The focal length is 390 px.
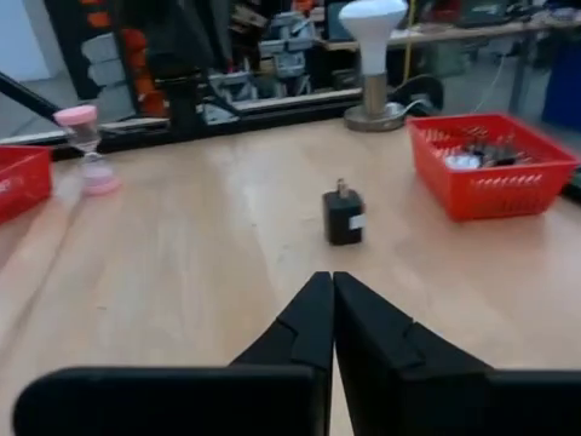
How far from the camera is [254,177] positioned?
0.491 m

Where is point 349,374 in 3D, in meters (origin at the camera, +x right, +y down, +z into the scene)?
(0.012, 0.033, 0.082)

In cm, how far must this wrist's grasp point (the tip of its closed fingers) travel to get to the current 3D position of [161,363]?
18.5

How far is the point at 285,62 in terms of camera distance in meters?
2.073

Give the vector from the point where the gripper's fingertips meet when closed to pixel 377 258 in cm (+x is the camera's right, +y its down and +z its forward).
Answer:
(6.1, 1.5, 21.8)

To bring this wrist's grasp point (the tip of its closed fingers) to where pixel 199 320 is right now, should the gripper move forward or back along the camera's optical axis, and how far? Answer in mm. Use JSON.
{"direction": "forward", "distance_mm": 173}

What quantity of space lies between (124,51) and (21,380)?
7.848ft

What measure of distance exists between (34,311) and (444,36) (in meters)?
2.252

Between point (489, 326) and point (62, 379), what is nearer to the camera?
point (62, 379)

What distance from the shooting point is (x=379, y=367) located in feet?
0.205

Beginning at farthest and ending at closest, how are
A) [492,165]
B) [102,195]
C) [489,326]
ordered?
[102,195]
[492,165]
[489,326]

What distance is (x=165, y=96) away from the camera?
1.998ft

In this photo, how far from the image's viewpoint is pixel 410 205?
0.397 m

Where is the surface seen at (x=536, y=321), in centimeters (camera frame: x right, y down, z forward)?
(16.1, 6.7, 25.3)

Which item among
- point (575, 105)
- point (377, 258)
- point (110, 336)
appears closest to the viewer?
point (110, 336)

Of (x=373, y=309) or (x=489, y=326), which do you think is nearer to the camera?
(x=373, y=309)

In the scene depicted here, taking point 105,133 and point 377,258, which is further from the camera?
point 105,133

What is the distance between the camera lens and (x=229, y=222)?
400 millimetres

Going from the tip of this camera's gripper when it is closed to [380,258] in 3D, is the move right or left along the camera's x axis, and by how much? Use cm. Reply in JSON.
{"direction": "right", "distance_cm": 6.4}

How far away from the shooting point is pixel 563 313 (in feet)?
0.842

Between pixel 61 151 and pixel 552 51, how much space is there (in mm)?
3168

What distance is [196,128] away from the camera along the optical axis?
633 millimetres

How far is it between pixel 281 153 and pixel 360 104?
19.7cm

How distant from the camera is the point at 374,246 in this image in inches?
13.48

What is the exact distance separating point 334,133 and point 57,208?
1.280 feet

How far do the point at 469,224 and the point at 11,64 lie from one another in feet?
17.076

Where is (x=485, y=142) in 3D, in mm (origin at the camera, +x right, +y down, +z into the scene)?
(213, -83, 426)
